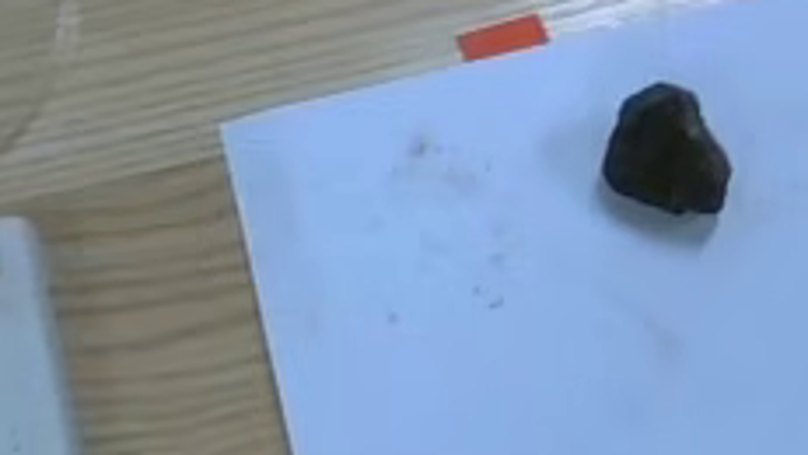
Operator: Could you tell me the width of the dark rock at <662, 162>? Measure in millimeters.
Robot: About 24 millimeters, judging by the image.
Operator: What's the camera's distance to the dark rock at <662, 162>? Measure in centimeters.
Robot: Estimated at 29 centimeters.
